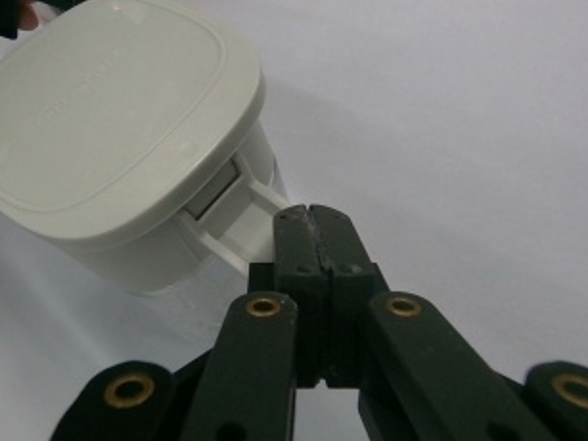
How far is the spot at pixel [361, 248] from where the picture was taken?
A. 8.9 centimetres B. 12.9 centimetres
A
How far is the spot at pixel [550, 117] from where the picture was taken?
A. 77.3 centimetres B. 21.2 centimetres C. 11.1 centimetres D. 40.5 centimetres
B
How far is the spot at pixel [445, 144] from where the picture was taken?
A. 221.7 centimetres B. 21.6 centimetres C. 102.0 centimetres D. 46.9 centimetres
B
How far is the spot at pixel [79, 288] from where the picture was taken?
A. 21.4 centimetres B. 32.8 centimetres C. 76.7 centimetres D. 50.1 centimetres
A
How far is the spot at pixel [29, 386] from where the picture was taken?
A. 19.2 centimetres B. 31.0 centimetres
A
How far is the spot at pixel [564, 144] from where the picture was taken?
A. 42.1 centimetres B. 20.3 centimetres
B
